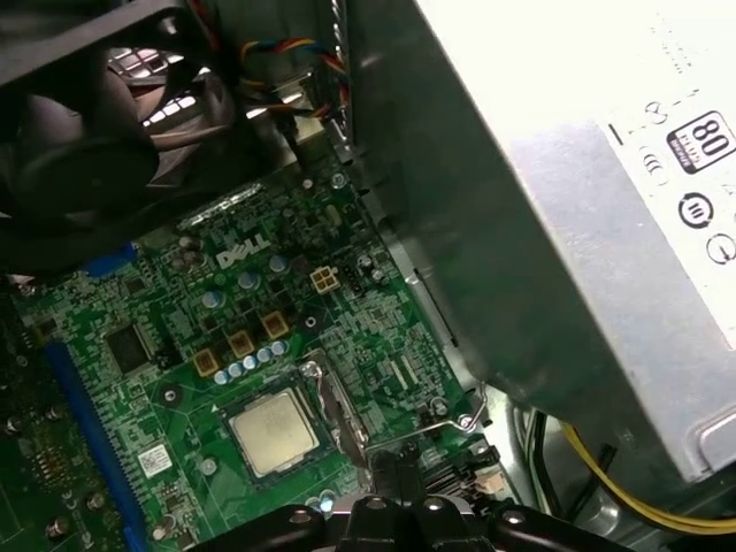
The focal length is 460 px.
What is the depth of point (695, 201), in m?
0.082
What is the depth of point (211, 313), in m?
0.220
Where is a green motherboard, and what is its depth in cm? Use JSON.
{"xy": [208, 345], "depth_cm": 21.7}
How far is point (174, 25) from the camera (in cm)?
8.8
